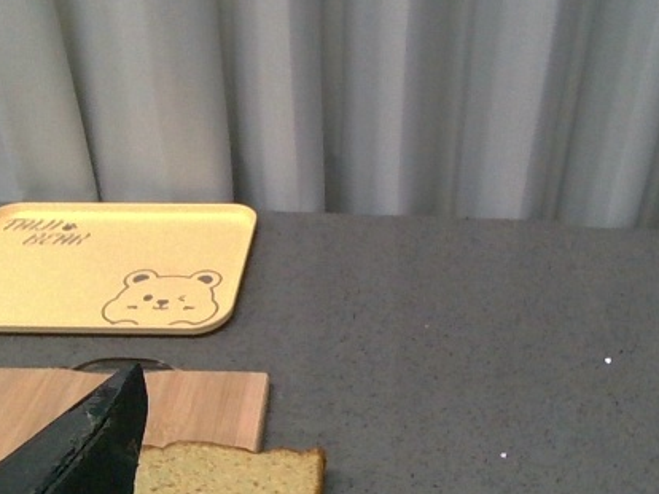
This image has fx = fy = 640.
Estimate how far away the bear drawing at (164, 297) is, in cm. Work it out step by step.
Real span ≈ 9.3 cm
Edges: (115, 297), (214, 297)
Apparent span = 214 − 115 = 99 px
Distance from the camera = focal length × real span ÷ apparent span = 640 × 9.3 ÷ 99 = 60.1 cm
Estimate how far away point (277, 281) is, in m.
0.630
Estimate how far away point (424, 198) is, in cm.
75.4
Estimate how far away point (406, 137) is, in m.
0.693
